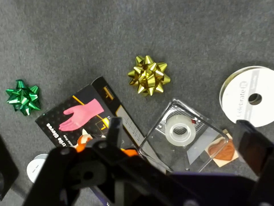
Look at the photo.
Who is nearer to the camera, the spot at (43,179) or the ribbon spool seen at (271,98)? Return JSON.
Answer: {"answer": "spot at (43,179)"}
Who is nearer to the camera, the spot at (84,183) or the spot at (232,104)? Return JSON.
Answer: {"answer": "spot at (84,183)"}
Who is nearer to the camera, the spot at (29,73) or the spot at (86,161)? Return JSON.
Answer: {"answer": "spot at (86,161)"}
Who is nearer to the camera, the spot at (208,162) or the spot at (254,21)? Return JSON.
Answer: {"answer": "spot at (254,21)"}
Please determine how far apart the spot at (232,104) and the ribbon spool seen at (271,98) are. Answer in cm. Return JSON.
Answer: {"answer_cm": 5.7}
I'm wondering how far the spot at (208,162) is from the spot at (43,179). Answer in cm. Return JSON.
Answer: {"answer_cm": 35.6}
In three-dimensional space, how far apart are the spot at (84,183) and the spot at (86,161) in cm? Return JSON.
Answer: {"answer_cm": 1.3}
